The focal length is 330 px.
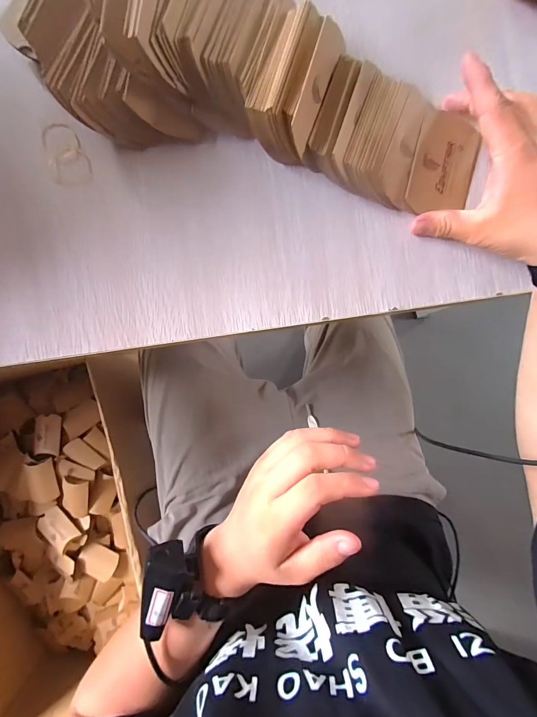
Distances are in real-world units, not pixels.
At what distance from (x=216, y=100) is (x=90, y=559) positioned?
0.835m

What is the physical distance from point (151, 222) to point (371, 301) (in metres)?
0.208

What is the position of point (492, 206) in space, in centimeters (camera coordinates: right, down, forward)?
(17.9, -12.1, 26.3)

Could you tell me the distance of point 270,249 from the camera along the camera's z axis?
295mm

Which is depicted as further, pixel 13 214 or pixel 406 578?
pixel 406 578

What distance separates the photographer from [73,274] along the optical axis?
0.284 m

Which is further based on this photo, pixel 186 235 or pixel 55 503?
pixel 55 503

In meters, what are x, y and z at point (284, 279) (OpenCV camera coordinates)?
(0.015, -0.071, 0.295)

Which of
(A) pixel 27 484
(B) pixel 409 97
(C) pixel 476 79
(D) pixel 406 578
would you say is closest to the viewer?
(C) pixel 476 79

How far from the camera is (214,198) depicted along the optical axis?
0.292 metres

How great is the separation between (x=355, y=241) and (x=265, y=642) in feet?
1.199

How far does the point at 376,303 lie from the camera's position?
296 millimetres

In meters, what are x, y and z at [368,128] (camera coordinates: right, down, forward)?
(0.082, -0.188, 0.269)

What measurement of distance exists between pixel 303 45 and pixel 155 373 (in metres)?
0.397

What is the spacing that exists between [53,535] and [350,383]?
2.178 ft

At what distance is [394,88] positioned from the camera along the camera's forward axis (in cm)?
27.2

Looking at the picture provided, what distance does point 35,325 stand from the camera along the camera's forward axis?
0.283m

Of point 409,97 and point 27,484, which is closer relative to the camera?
point 409,97

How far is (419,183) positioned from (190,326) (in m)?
0.239

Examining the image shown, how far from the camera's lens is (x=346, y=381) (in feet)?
1.669

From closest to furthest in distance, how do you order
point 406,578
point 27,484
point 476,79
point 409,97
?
point 476,79 → point 409,97 → point 406,578 → point 27,484

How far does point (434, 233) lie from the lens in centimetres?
28.9

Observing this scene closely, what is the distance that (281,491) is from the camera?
235 mm
